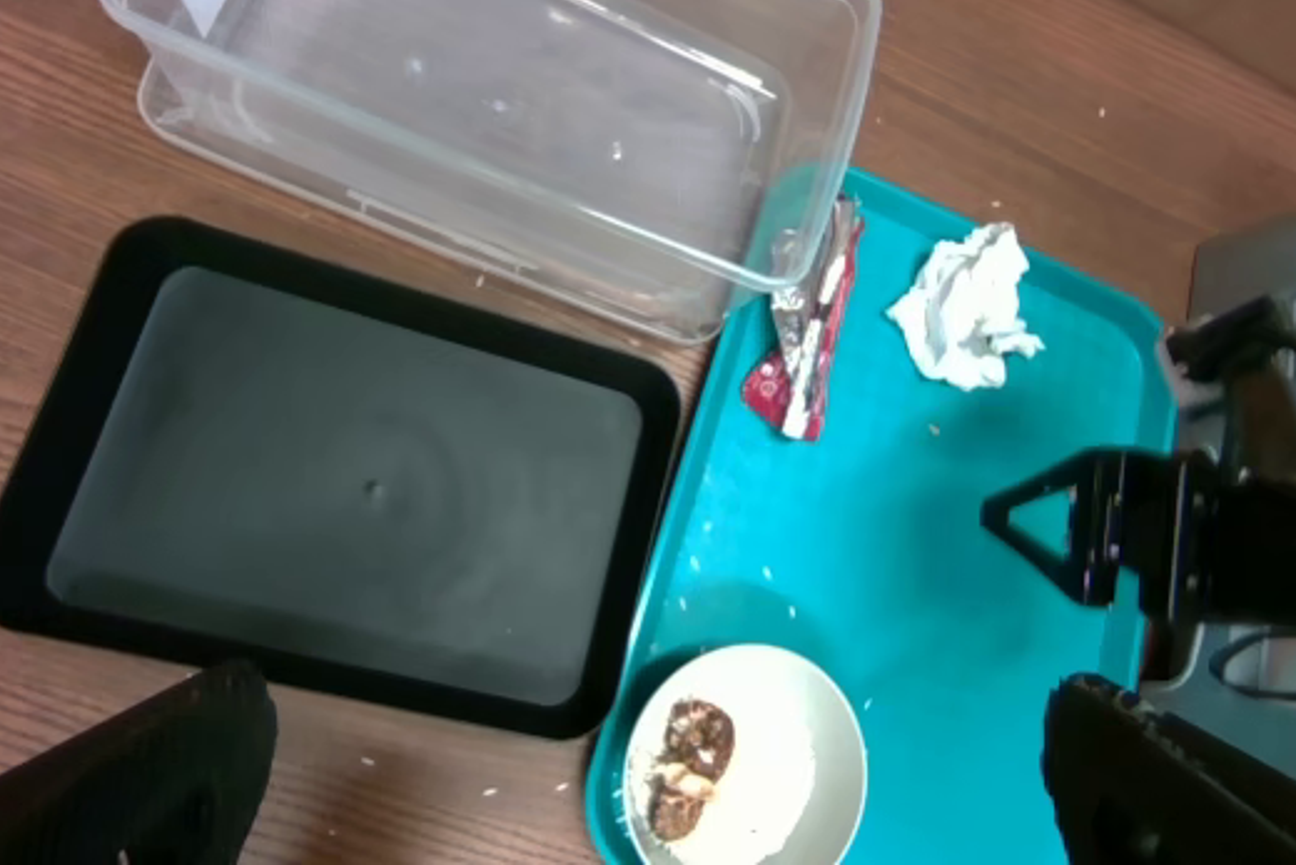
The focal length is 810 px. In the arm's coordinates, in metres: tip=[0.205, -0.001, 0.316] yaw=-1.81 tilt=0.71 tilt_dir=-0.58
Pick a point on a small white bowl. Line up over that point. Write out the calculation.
Small white bowl: pixel (741, 674)
Where the gripper would land: (474, 611)
Offset right in the picture ~ 0.132 m
Offset up in the picture ~ -0.030 m
Picture right, in the arm's axes = (cos(yaw), sin(yaw)) = (cos(-1.81), sin(-1.81)) = (-0.237, -0.972)
Picture up, in the arm's axes = (-sin(yaw), cos(yaw)) = (0.972, -0.237)
Move = offset right * picture right + offset up * picture up = 0.132 * (-0.237, -0.972) + (-0.030) * (0.972, -0.237) = (-0.060, -0.121) m
Target = tip + move = (0.205, -0.001) + (-0.060, -0.121) = (0.145, -0.122) m
Length of the move = sqrt((-0.060)**2 + (-0.121)**2) = 0.135 m
Lined up before the move (within 0.02 m)? 0.135 >= 0.02, so no
